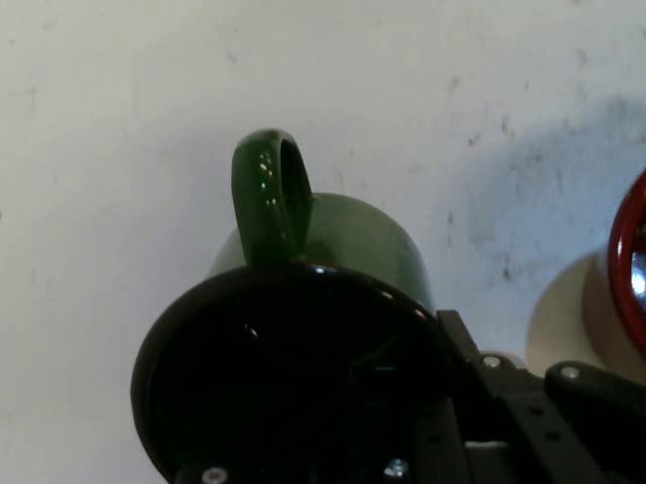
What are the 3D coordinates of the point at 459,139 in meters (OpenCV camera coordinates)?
(0.067, -0.050, 0.300)

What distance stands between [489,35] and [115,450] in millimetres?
277

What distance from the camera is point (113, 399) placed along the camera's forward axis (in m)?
0.308

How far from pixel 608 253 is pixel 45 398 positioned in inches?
10.79

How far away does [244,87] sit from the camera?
33.5 centimetres

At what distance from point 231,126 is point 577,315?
0.645 ft

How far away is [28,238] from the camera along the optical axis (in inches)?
13.51

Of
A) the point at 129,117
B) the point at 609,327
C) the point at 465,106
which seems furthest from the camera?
the point at 129,117

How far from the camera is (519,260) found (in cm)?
27.9

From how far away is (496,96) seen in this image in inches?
11.84

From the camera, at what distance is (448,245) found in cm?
28.8

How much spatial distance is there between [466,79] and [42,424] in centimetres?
27.6

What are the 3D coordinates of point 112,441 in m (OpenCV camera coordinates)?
(-0.104, 0.098, 0.303)

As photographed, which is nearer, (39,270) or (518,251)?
(518,251)

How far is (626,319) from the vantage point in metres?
0.182

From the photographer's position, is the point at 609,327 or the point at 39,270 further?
the point at 39,270

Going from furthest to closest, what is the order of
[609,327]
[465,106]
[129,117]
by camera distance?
[129,117], [465,106], [609,327]

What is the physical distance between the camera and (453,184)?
0.295 metres

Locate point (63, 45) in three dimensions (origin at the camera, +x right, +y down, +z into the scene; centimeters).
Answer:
(-15.7, -11.8, 37.1)

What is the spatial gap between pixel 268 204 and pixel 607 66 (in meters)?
0.228

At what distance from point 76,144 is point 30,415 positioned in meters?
0.150

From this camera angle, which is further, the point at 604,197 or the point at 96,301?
the point at 96,301

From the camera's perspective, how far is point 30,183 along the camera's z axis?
352mm
